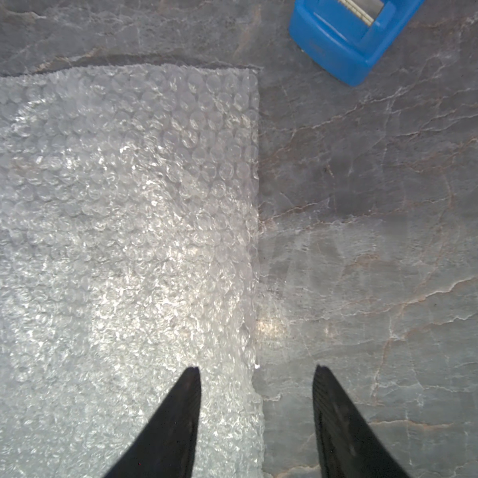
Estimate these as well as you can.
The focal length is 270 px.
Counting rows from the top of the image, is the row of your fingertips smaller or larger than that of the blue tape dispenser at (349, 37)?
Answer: larger
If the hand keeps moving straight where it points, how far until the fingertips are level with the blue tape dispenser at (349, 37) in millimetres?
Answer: 91 millimeters
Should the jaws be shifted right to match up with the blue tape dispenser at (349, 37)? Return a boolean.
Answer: true
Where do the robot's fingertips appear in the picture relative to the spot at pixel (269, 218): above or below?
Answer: below
